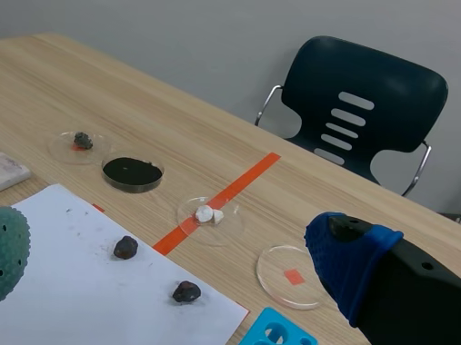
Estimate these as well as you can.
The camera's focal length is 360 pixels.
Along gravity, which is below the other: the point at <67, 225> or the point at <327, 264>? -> The point at <67, 225>.
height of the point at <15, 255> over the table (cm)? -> 23.2 cm.
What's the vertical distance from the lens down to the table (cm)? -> 32.0 cm.
